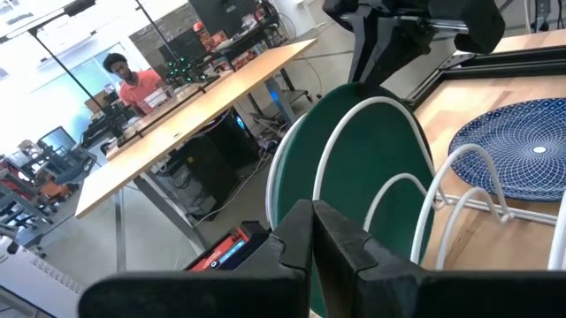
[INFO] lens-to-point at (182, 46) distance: 3.00 m.
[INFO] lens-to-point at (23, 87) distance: 3.30 m.
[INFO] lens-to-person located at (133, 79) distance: 2.59 m.
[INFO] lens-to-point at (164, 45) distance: 2.98 m.
